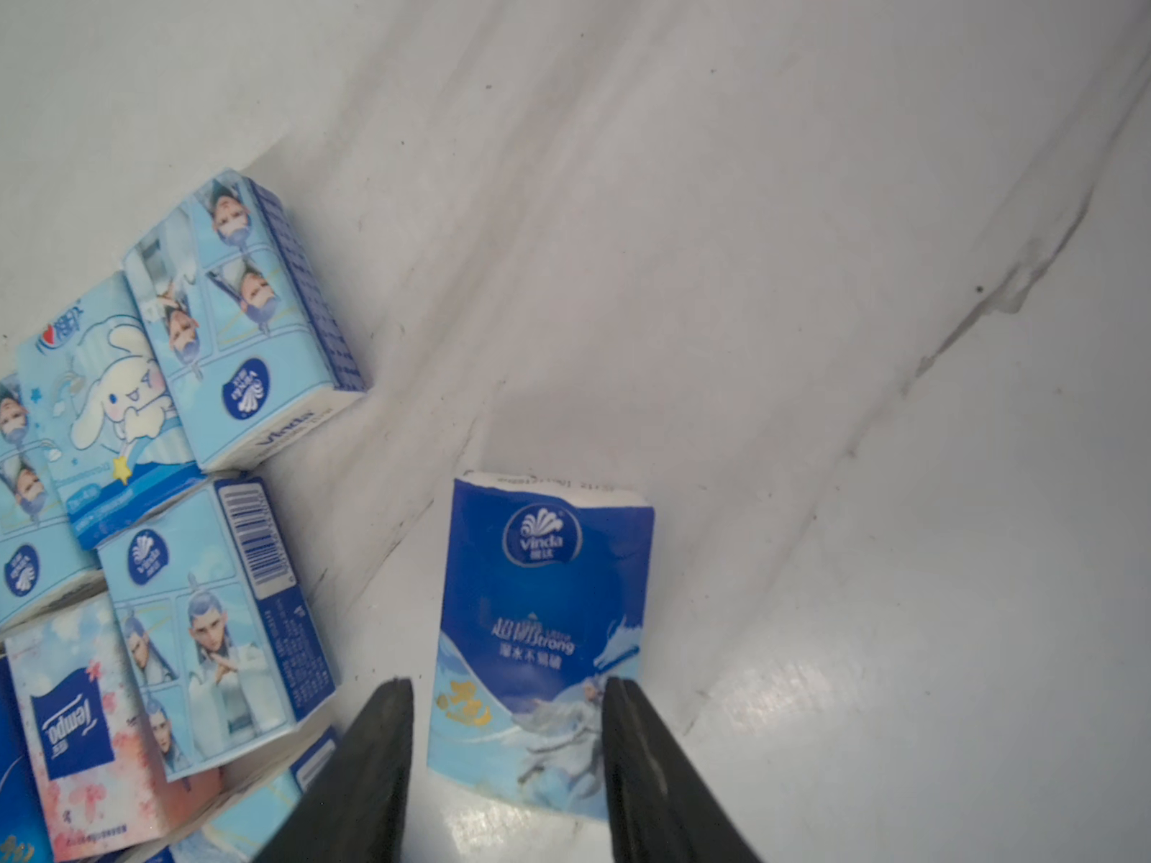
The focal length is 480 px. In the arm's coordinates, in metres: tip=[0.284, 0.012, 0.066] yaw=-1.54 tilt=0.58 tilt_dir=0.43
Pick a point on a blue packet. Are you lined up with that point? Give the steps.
Blue packet: at (538, 634)
Going straight down, the gripper lands at: (521, 681)
Gap right in the image ≈ 0.003 m
Gap up in the image ≈ 0.010 m
Image right, in the arm's axes = (cos(yaw), sin(yaw)) = (cos(-1.54), sin(-1.54)) = (0.031, -1.000)
Image up, in the arm's axes = (-sin(yaw), cos(yaw)) = (1.000, 0.031)
Move = gap right × image right + gap up × image up = 0.003 × (0.031, -1.000) + 0.010 × (1.000, 0.031) = (0.010, -0.003) m
Goal = tip + move = (0.284, 0.012) + (0.010, -0.003) = (0.294, 0.009) m
Distance to move = √(0.010² + (-0.003)²) = 0.010 m
Lined up (within 0.02 m)? 0.010 < 0.02, so yes
